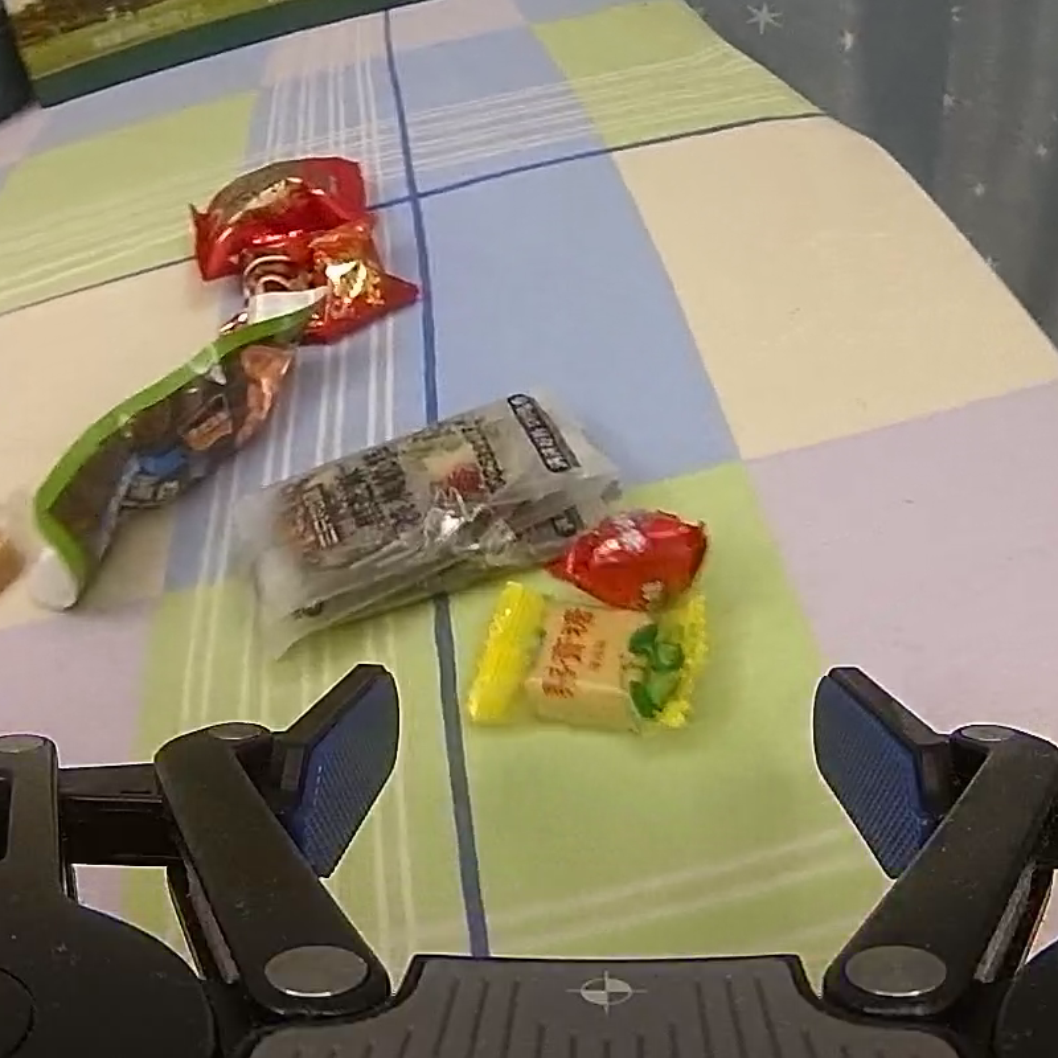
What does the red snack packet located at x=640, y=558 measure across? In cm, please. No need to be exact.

About 2 cm.

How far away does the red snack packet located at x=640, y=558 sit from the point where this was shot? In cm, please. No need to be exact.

Estimated at 20 cm.

